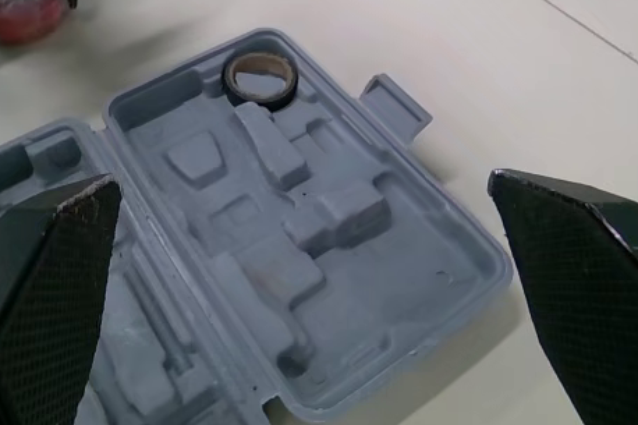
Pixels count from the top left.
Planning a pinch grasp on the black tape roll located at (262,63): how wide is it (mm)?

42 millimetres

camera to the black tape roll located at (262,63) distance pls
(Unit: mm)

330 millimetres

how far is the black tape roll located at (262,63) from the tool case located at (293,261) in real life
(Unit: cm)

12.9 centimetres

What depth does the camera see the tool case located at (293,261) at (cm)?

25.6 centimetres

